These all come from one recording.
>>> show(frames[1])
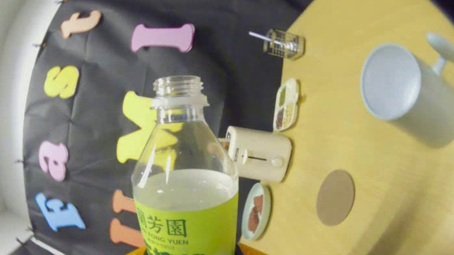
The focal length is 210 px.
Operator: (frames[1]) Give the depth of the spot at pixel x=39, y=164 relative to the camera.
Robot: 73.3 cm
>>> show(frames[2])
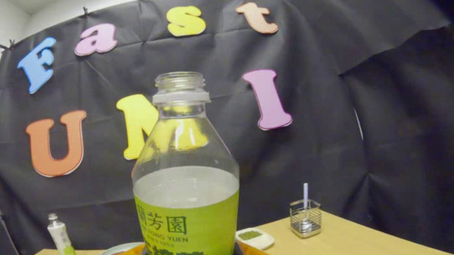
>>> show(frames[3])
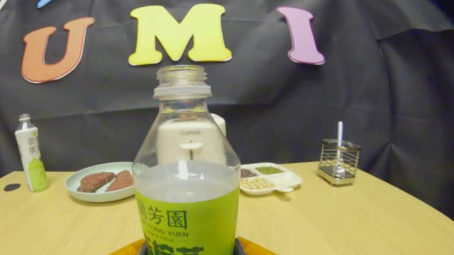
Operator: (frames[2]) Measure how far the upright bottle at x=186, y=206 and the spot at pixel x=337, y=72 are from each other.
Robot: 111.9 cm
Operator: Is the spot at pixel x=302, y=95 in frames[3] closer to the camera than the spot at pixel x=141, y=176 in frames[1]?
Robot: no
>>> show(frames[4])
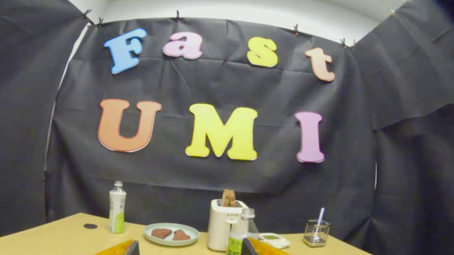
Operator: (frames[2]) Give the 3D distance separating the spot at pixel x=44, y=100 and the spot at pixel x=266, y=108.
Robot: 101.7 cm
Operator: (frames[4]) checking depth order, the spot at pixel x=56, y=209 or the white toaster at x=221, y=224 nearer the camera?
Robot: the white toaster at x=221, y=224
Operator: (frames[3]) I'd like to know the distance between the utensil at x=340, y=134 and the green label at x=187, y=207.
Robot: 51.2 cm
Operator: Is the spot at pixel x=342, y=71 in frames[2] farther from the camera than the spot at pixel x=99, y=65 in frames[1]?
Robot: yes
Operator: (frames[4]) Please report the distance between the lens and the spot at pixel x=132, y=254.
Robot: 10.0 cm
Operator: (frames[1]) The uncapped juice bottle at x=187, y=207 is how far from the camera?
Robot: 8.6 cm
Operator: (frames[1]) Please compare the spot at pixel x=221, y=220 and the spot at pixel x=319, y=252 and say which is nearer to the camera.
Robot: the spot at pixel x=221, y=220
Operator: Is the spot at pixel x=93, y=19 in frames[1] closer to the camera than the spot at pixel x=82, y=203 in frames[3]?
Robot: no
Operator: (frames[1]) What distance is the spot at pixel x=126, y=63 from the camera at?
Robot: 77.0 cm
